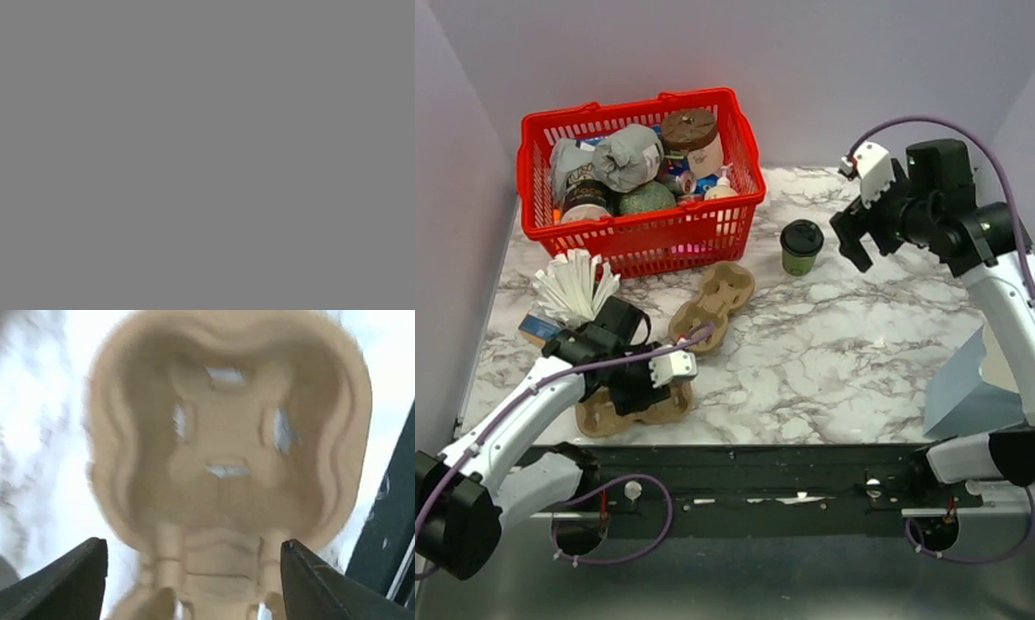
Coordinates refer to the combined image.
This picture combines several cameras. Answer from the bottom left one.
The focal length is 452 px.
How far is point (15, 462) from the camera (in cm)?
22.3
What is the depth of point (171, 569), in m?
0.198
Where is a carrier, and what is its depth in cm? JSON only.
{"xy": [227, 525], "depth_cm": 19.1}
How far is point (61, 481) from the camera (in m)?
0.226
